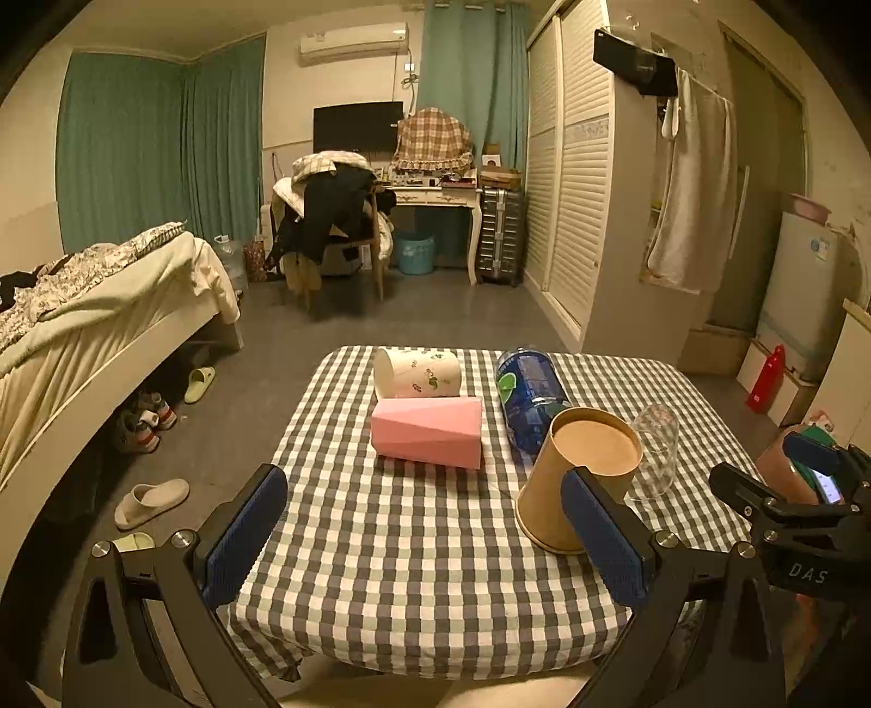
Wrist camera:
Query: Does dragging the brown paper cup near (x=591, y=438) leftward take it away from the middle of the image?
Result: no
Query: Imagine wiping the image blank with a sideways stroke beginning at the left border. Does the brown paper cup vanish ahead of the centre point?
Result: no
